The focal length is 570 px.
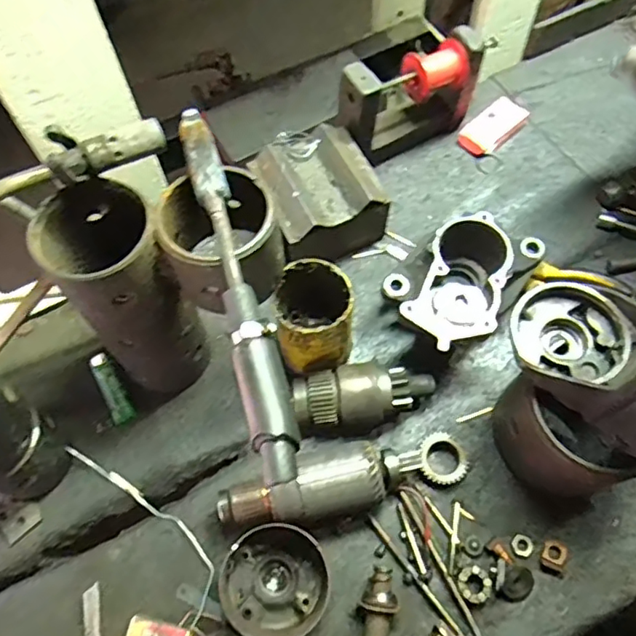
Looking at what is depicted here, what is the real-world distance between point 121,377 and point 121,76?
34.6 cm

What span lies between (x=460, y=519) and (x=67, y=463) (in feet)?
1.237

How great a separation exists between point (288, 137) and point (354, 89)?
3.76 inches

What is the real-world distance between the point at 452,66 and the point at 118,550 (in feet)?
1.988

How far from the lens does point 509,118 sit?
73.4cm

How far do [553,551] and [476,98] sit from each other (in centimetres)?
57.2

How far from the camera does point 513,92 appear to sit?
31.12 inches

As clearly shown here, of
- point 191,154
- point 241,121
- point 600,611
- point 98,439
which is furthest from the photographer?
point 241,121

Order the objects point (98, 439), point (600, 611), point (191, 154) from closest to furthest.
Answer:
point (191, 154) → point (600, 611) → point (98, 439)

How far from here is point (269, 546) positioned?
0.526m

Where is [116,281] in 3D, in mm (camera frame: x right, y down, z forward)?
(-144, -26, 405)

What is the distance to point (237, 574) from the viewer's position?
20.11 inches

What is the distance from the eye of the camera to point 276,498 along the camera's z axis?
0.499 metres

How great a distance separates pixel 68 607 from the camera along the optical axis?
514 millimetres

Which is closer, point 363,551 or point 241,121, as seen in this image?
point 363,551

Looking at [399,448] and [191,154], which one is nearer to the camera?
[191,154]

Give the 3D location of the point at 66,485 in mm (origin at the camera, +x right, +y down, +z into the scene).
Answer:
(-242, 161, 549)

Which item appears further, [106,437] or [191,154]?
[106,437]

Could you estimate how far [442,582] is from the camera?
51.3 centimetres

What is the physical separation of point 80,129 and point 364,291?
0.387 meters

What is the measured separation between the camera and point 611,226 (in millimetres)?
672

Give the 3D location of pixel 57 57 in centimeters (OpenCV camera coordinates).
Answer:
(-27.2, -27.3, 59.1)

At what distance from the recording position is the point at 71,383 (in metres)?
0.610
